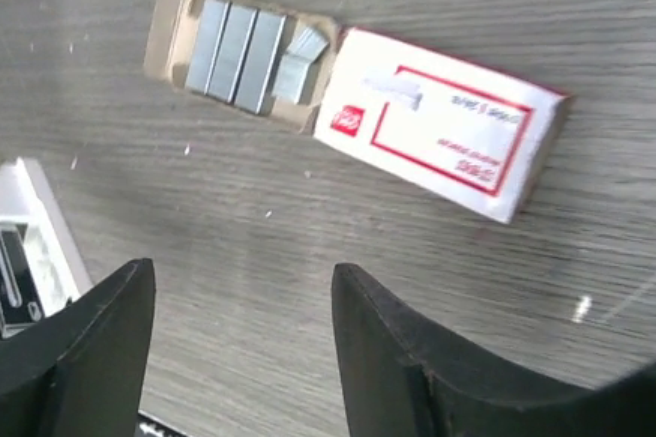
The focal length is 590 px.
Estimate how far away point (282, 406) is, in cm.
23.2
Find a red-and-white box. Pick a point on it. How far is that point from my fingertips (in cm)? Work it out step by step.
Where the fingertips would meet: pixel (241, 275), depth ~ 14.9 cm
Red-and-white box: pixel (463, 129), depth ~ 17.2 cm
Ahead = object depth - fingertip depth = 17.2 - 14.9 = 2.3 cm
Right of the fingertips ~ 6.4 cm
Down from the fingertips ~ -4.0 cm
Straight-line distance = sqrt(ahead**2 + right**2 + down**2) = sqrt(2.3**2 + 6.4**2 + (-4.0)**2) = 7.9 cm
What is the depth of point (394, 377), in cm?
9.0
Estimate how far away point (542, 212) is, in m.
0.172
